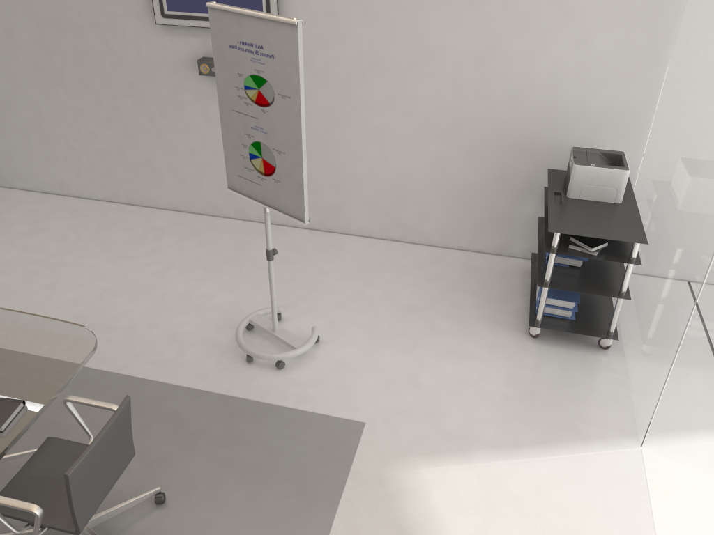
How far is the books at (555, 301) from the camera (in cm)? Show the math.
Edges: (535, 300), (577, 307)
True span ≈ 29.6 cm
Span in the image = sqrt((577 - 535)^2 + (307 - 300)^2) = 43 px
Focal length ≈ 620 px
Distance from the camera = focal length * true span / span in the image = 620 * 29.6 / 43 = 426.8 cm
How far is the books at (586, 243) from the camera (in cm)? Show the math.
Edges: (569, 239), (607, 245)
True span ≈ 23.9 cm
Span in the image = sqrt((607 - 569)^2 + (245 - 239)^2) = 38 px
Distance from the camera = focal length * true span / span in the image = 620 * 23.9 / 38 = 389.9 cm
